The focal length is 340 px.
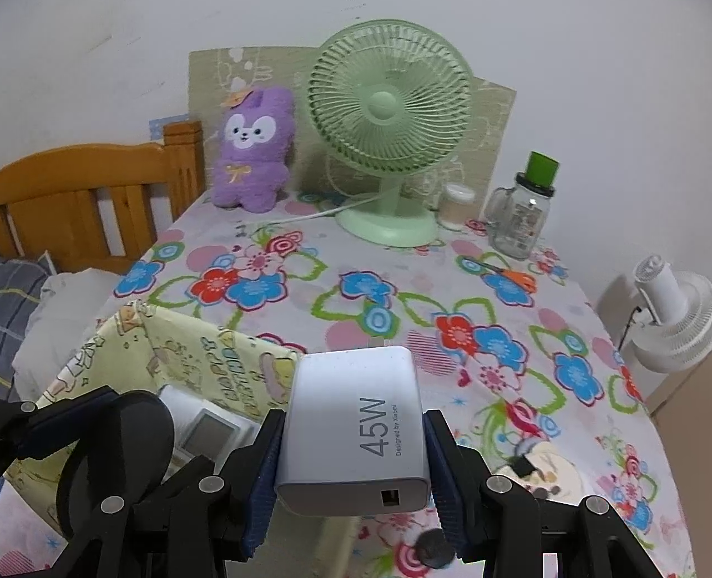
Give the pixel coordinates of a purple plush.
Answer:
(252, 147)

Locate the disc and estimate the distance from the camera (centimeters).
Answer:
(119, 452), 9.5 centimeters

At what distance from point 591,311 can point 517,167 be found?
309mm

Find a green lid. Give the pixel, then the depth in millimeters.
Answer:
[543,170], 464 millimeters

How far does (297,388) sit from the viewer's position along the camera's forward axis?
0.11 m

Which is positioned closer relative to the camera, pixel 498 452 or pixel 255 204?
pixel 498 452

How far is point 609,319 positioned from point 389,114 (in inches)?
33.79

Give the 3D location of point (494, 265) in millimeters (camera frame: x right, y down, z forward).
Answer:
(222, -41, 519)

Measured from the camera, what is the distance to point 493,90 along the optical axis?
20.10 inches

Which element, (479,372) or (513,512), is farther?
(479,372)

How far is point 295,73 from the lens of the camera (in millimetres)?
508

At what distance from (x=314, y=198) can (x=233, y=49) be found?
0.34 m

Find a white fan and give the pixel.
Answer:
(680, 319)

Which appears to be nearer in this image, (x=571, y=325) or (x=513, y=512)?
(x=513, y=512)

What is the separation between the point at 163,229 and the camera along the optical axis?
26.85 inches

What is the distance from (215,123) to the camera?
0.56 metres

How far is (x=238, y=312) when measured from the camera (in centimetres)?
35.7

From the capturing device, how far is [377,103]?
355 millimetres

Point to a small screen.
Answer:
(208, 430)

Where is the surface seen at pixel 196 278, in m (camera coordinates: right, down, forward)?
(-0.199, -0.017, 0.395)

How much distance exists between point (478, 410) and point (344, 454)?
0.24 meters

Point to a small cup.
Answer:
(455,205)

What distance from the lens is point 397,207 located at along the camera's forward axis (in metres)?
0.58
